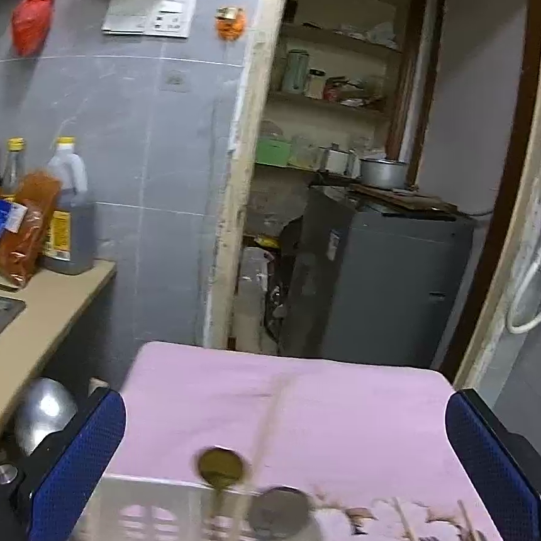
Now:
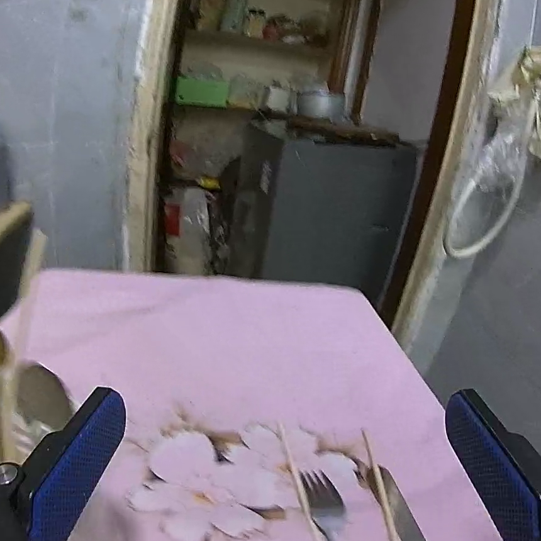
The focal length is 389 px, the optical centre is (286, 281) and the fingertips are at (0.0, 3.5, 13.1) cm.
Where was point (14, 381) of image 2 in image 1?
[248, 497]
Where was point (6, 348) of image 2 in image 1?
[243, 470]
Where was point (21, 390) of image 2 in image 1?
[255, 504]
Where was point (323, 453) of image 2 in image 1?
[432, 521]
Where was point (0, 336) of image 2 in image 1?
[237, 460]
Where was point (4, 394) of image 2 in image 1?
[234, 510]
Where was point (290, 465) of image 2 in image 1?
[410, 533]
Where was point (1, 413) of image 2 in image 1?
[223, 525]
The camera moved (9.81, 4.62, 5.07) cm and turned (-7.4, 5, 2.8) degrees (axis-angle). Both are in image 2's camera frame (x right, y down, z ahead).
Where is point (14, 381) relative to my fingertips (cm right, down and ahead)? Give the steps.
Same point in image 1: (248, 497)
Lens distortion: too large to triangulate
Depth ≈ 14.9 cm
Right of the camera ≈ -13.1 cm
Down from the camera ≈ 4.8 cm
From the fingertips = (right, down, depth) - fingertips = (-13.1, 4.8, 14.9) - (0.0, 3.5, 13.1) = (-13.1, 1.3, 1.8) cm
Is that point where the fingertips would close? no
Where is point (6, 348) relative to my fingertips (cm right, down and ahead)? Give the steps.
Same point in image 1: (243, 470)
Lens distortion: too large to triangulate
Depth ≈ 14.5 cm
Right of the camera ≈ -13.1 cm
Down from the camera ≈ 3.1 cm
From the fingertips = (right, down, depth) - fingertips = (-13.1, 3.1, 14.5) - (0.0, 3.5, 13.1) = (-13.1, -0.4, 1.4) cm
Is that point where the fingertips would close? no
